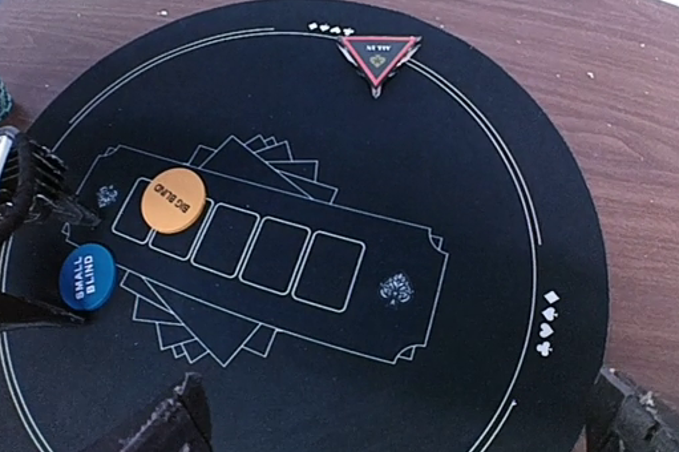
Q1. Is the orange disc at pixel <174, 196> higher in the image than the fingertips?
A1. Yes

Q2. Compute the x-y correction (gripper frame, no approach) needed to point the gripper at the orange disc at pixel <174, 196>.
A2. Left: 154 millimetres, down: 45 millimetres

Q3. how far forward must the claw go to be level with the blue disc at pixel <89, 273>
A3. Approximately 137 millimetres

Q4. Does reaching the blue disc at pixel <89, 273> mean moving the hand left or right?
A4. Left

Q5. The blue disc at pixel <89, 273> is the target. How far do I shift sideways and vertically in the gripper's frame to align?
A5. Left: 208 millimetres, down: 78 millimetres

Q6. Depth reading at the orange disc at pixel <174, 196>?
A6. Approximately 283 millimetres

